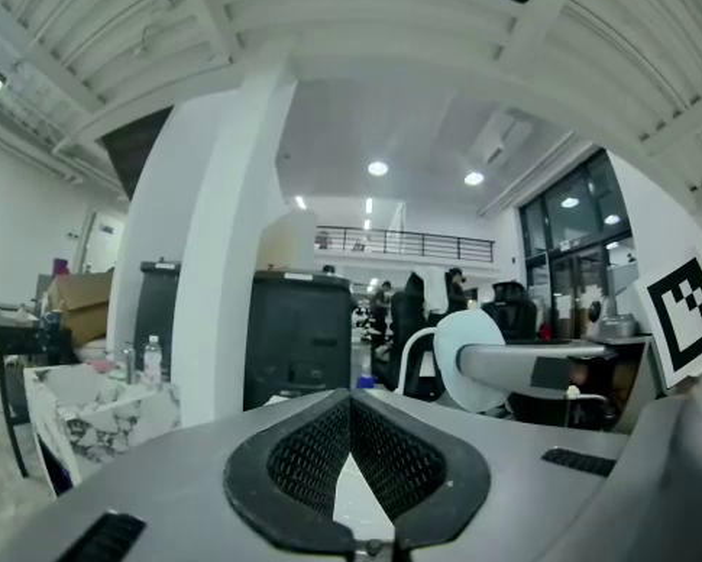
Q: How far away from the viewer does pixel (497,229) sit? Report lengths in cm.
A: 663 centimetres
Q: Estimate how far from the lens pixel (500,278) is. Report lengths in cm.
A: 642 centimetres
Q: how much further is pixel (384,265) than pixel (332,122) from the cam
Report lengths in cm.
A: 279 centimetres
